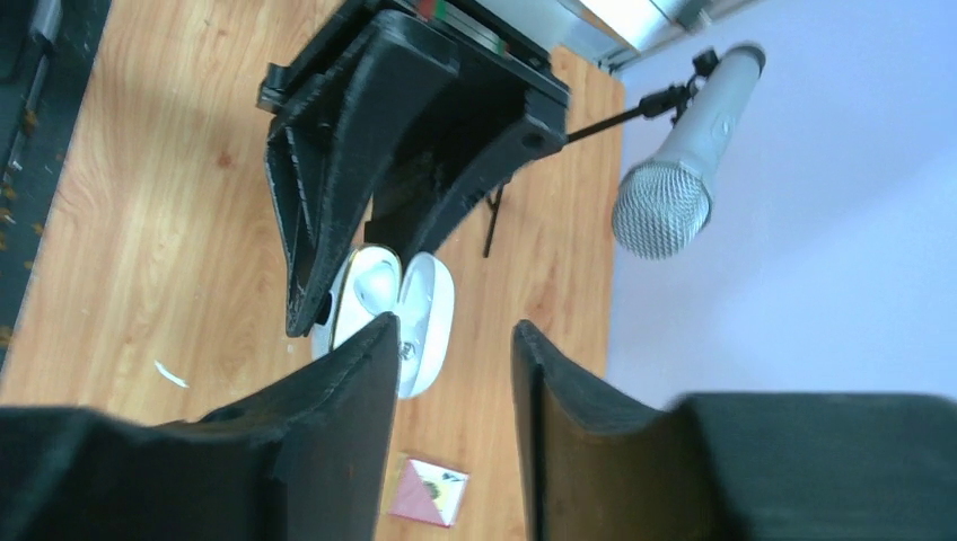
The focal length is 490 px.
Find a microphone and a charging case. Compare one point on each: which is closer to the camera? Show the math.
Microphone: at (666, 191), depth ≈ 23.6 cm
Charging case: at (374, 290), depth ≈ 17.0 cm
Comparison: 17.0 < 23.6
Answer: charging case
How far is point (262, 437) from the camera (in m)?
0.057
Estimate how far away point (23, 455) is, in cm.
3.2
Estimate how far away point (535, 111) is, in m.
0.155
